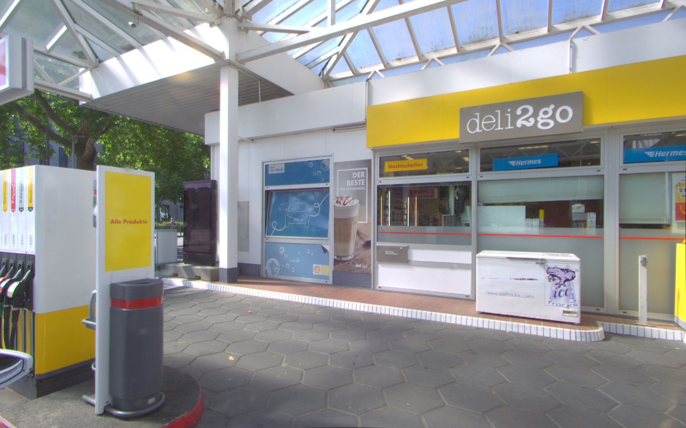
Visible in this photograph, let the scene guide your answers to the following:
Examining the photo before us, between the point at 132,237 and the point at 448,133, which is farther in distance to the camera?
the point at 448,133

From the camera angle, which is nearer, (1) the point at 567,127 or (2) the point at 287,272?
(1) the point at 567,127

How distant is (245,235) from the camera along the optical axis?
9.01 meters

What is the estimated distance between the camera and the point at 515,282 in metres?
5.24

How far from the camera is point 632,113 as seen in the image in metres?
5.05

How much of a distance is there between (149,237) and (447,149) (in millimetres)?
5347

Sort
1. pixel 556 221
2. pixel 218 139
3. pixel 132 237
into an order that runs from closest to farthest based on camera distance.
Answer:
pixel 132 237 → pixel 556 221 → pixel 218 139

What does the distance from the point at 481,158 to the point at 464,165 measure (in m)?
2.97

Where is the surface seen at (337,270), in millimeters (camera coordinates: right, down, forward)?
(-122, 1046, 7676)

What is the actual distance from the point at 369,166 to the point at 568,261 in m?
3.92

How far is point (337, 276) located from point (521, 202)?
12.7 feet

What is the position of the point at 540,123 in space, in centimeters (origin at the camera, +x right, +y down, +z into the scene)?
(311, -148, 556)

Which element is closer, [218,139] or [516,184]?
[516,184]

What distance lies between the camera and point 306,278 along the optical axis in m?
8.09

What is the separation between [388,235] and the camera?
7129 mm

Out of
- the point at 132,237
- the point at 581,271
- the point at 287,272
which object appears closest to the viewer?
the point at 132,237

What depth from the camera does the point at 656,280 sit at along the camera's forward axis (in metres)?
5.17

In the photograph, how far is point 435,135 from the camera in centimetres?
639

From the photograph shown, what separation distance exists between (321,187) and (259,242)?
2.22m

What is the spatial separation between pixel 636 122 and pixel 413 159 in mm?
4225

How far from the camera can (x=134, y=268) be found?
2.72 meters

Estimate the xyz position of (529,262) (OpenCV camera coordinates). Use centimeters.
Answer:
(274, 60, 516)

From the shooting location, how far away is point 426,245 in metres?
6.77
